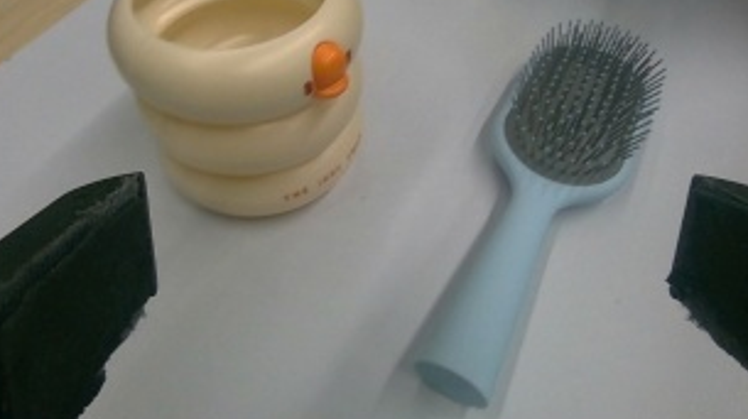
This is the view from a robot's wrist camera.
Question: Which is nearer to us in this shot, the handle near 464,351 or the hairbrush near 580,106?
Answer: the handle

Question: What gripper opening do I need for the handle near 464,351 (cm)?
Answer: 3.0 cm

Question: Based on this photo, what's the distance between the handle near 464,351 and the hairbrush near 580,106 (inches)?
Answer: 5.6 in

